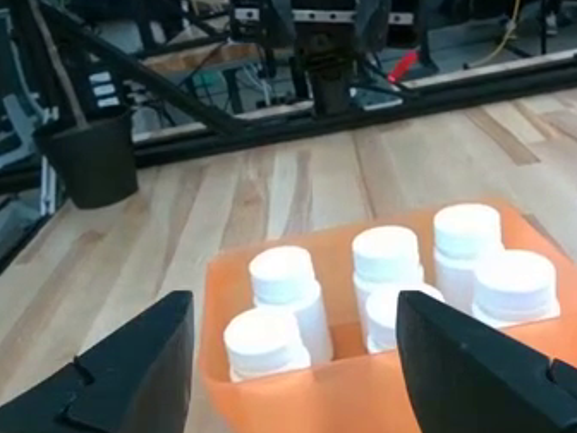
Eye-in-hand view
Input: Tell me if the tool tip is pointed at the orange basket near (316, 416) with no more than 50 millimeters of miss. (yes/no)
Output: no
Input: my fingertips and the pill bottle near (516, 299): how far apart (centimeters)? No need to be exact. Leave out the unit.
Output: 18
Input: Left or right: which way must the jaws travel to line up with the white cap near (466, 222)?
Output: right
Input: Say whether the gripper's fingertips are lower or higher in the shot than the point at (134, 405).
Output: higher
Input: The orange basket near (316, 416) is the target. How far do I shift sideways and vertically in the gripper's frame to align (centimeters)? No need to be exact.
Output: 2 to the right, then 11 down
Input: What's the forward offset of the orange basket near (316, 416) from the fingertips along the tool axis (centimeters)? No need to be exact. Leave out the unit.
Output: 11
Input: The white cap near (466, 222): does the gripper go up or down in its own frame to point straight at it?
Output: down
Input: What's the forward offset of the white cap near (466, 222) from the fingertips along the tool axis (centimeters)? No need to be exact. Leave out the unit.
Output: 17
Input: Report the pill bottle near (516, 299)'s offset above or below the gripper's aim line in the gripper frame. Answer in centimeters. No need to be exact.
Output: 6 down
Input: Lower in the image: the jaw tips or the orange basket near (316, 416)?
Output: the orange basket near (316, 416)
